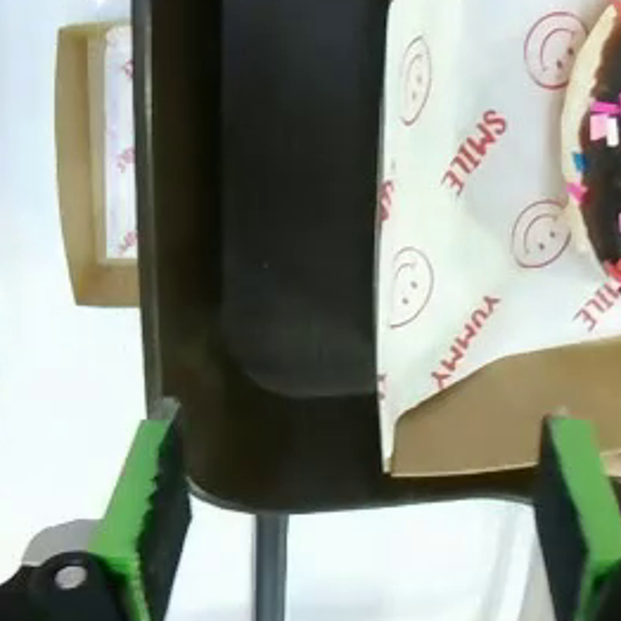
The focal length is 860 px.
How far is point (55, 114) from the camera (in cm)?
37.3
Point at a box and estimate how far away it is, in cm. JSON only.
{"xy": [103, 269], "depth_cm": 40.7}
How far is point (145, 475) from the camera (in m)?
0.124
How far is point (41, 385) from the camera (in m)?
0.426
